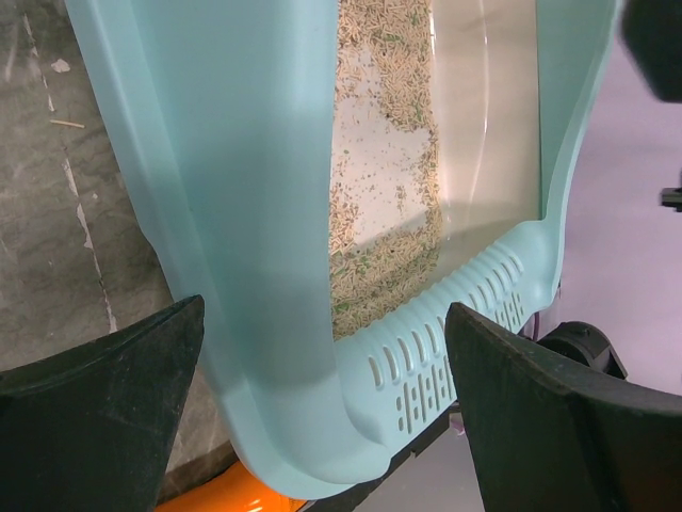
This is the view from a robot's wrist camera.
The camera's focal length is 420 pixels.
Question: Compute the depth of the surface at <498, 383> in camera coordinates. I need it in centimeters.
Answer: 9.8

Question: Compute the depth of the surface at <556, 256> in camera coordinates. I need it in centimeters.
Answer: 34.4

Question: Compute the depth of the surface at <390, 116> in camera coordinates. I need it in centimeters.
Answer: 35.1

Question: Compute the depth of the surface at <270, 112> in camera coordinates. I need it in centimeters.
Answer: 11.9

